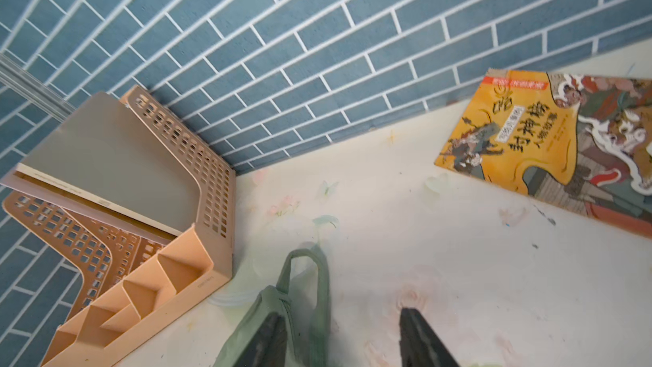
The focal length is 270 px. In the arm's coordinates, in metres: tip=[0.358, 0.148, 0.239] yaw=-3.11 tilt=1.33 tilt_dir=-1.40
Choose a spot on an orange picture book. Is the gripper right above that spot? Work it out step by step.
Orange picture book: pixel (569, 151)
Going straight down, the gripper lands: below the picture
Offset right in the picture ≈ 0.189 m
Offset up in the picture ≈ 0.210 m
Picture right, in the arm's axes = (cos(yaw), sin(yaw)) = (cos(-3.11), sin(-3.11)) = (-1.000, -0.032)
Picture up, in the arm's axes = (-sin(yaw), cos(yaw)) = (0.032, -1.000)
Move = offset right × picture right + offset up × picture up = 0.189 × (-1.000, -0.032) + 0.210 × (0.032, -1.000) = (-0.182, -0.216) m
Goal = tip + move = (0.358, 0.148) + (-0.182, -0.216) = (0.176, -0.068) m
Distance to move = √((-0.182)² + (-0.216)²) = 0.282 m
Lined up (within 0.02 m)? 0.282 ≥ 0.02, so no
